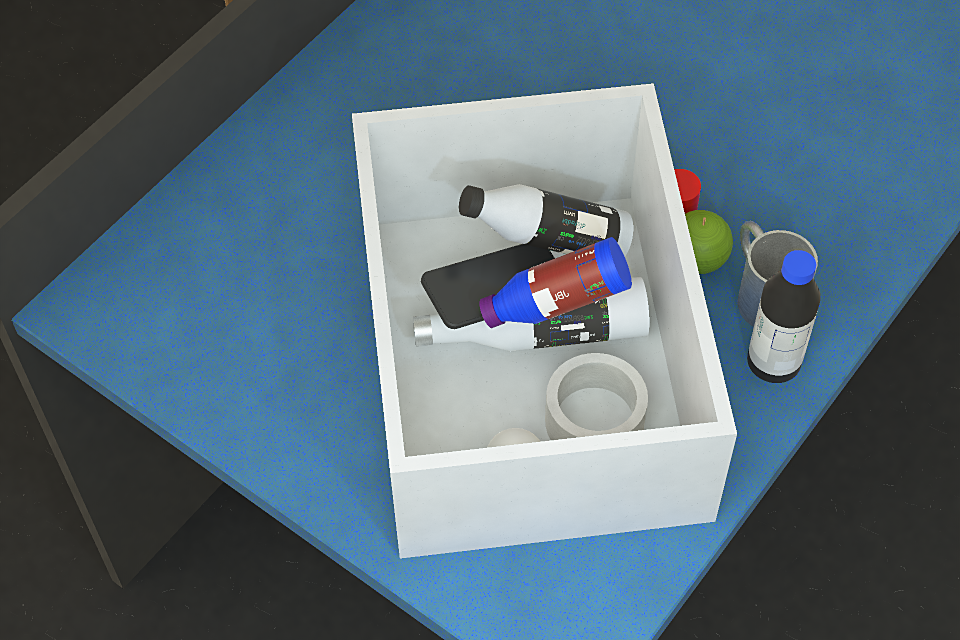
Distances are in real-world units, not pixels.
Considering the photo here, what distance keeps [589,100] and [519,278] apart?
20.8 cm

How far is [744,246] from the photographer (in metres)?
1.719

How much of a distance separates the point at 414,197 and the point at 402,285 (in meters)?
0.093

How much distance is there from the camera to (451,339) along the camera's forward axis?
5.430 feet

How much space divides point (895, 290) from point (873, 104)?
0.820 feet

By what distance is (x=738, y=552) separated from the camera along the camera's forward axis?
2279mm

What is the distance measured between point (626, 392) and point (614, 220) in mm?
170

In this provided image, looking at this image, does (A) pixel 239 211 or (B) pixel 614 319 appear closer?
(B) pixel 614 319

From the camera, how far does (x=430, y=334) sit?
164.9cm

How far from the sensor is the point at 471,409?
5.406ft

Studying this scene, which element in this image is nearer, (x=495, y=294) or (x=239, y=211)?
(x=495, y=294)

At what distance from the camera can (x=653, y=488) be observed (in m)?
1.508

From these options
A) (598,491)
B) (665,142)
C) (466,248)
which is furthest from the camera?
(466,248)

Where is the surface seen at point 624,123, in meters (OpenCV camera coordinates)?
(0.145, -0.198, 1.681)

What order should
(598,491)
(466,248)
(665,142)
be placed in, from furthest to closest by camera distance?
(466,248), (665,142), (598,491)

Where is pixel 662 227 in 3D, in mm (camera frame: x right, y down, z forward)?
(176, -89, 1615)

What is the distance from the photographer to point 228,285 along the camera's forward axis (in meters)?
1.734

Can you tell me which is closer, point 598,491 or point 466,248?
point 598,491

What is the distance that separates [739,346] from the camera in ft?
5.541

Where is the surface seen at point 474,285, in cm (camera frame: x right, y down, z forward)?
(-0.5, -3.3, 162.2)

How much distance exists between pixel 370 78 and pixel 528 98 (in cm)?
30.0

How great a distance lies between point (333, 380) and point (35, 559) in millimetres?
810

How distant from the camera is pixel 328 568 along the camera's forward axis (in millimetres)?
2271
